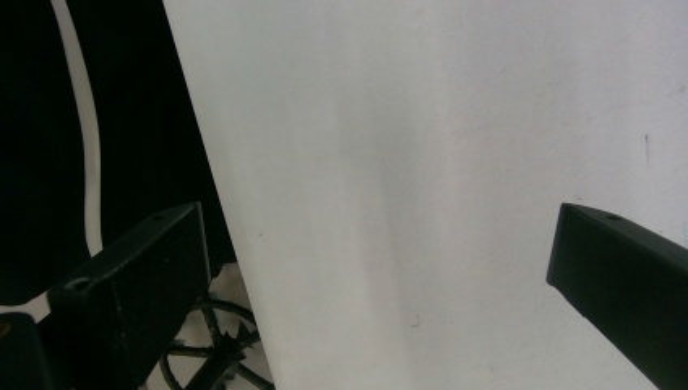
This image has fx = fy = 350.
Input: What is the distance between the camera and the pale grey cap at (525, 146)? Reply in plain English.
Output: I can't tell, because I don't see any pale grey cap.
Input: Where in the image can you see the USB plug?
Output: There isn't a USB plug in this view.
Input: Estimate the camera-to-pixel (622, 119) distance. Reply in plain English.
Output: The depth is 17.9 centimetres.
